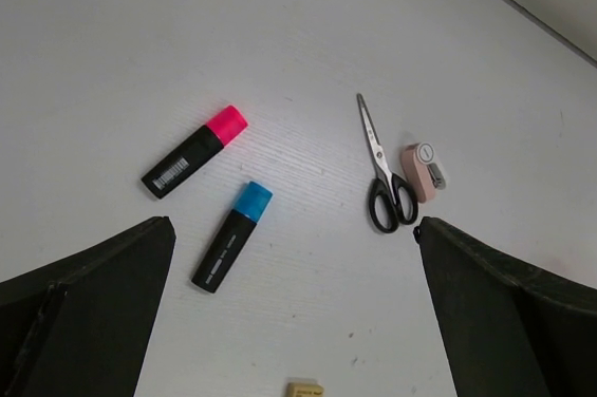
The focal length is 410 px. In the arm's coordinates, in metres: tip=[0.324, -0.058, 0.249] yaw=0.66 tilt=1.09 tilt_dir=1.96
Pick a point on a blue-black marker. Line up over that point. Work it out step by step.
Blue-black marker: pixel (243, 216)
Spot straight below the gripper: (180, 233)
Error right in the image ≈ 0.052 m
Error up in the image ≈ 0.014 m
Image right, in the arm's axes = (cos(yaw), sin(yaw)) = (cos(0.66), sin(0.66)) = (0.790, 0.613)
Image up, in the arm's axes = (-sin(yaw), cos(yaw)) = (-0.613, 0.790)
Move = error right × image right + error up × image up = 0.052 × (0.790, 0.613) + 0.014 × (-0.613, 0.790) = (0.032, 0.043) m
Target = tip + move = (0.324, -0.058) + (0.032, 0.043) = (0.356, -0.015) m
Length of the move = √(0.032² + 0.043²) = 0.054 m
Lined up already (within 0.02 m)? 0.054 ≥ 0.02, so no
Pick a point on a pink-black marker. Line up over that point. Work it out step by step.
Pink-black marker: pixel (220, 131)
Spot straight below the gripper: (180, 233)
Error right in the image ≈ 0.029 m
Error up in the image ≈ 0.089 m
Image right, in the arm's axes = (cos(yaw), sin(yaw)) = (cos(0.66), sin(0.66)) = (0.790, 0.613)
Image up, in the arm's axes = (-sin(yaw), cos(yaw)) = (-0.613, 0.790)
Move = error right × image right + error up × image up = 0.029 × (0.790, 0.613) + 0.089 × (-0.613, 0.790) = (-0.032, 0.088) m
Target = tip + move = (0.324, -0.058) + (-0.032, 0.088) = (0.292, 0.030) m
Length of the move = √((-0.032)² + 0.088²) = 0.094 m
Lined up already (within 0.02 m)? 0.094 ≥ 0.02, so no
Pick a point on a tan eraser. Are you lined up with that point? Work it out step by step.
Tan eraser: pixel (302, 396)
Spot straight below the gripper: (180, 233)
Error right in the image ≈ 0.115 m
Error up in the image ≈ -0.154 m
Image right, in the arm's axes = (cos(yaw), sin(yaw)) = (cos(0.66), sin(0.66)) = (0.790, 0.613)
Image up, in the arm's axes = (-sin(yaw), cos(yaw)) = (-0.613, 0.790)
Move = error right × image right + error up × image up = 0.115 × (0.790, 0.613) + (-0.154) × (-0.613, 0.790) = (0.185, -0.051) m
Target = tip + move = (0.324, -0.058) + (0.185, -0.051) = (0.509, -0.109) m
Length of the move = √(0.185² + (-0.051)²) = 0.192 m
Lined up (within 0.02 m)? 0.192 ≥ 0.02, so no
